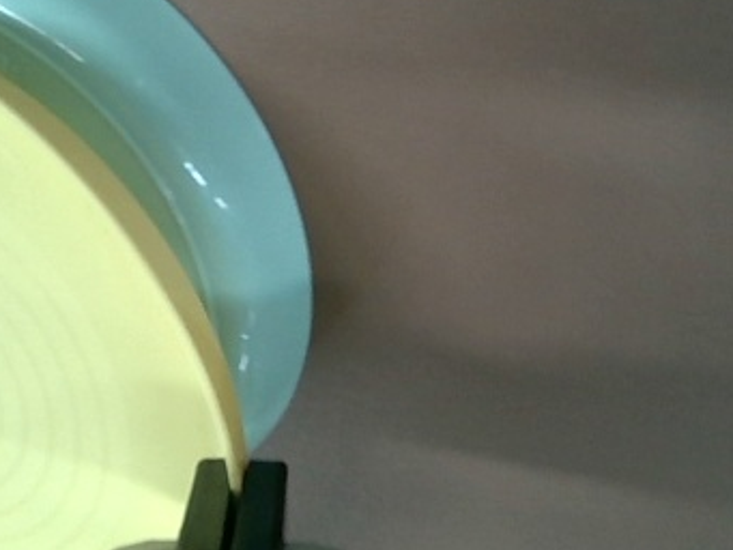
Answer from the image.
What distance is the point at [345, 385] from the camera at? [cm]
20.2
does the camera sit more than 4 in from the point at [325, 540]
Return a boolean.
true
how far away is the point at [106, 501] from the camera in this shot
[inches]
7.6
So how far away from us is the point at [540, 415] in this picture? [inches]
7.7
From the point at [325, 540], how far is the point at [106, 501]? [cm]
6.4
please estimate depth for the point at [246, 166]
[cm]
17.9
